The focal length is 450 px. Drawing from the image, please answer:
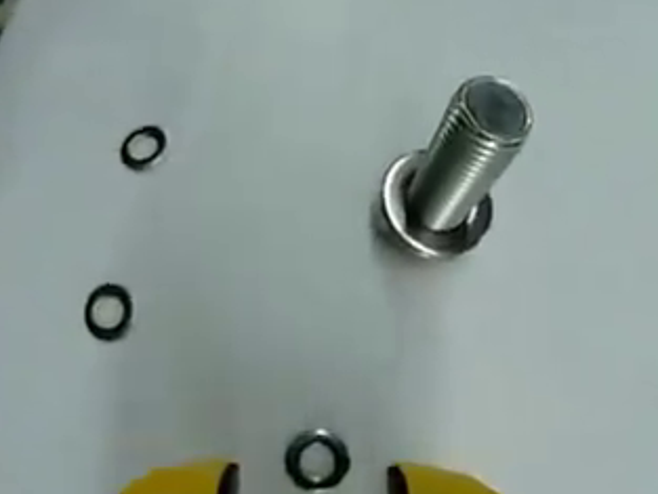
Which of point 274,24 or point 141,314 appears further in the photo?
point 274,24

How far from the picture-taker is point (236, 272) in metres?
0.14

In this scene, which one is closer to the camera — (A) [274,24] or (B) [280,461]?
(B) [280,461]

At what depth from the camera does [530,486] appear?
0.12m

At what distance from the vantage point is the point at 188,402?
0.414 ft

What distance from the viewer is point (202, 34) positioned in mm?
176

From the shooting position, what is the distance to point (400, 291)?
0.14 metres

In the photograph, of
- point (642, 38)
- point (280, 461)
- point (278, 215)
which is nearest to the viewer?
point (280, 461)

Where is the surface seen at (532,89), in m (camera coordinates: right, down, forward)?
(0.092, -0.071, 0.176)

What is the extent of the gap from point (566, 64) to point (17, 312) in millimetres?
262

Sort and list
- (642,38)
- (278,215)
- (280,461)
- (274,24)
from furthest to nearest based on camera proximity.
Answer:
(642,38) → (274,24) → (278,215) → (280,461)

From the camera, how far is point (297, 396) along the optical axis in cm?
12.9

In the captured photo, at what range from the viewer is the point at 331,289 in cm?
14.1

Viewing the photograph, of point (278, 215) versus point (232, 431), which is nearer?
point (232, 431)

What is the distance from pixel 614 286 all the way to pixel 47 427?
0.21m

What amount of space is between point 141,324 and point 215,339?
25 millimetres

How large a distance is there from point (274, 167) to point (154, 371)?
80mm

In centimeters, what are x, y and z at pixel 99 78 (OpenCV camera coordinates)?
(-9.8, -7.6, 16.7)

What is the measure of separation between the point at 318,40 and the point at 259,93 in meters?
0.04

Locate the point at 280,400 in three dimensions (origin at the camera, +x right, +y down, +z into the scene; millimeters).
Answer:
(-14, 46, 128)

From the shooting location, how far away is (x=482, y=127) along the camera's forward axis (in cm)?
8.6

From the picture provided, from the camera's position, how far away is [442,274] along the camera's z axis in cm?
14.5

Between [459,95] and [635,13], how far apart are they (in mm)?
249
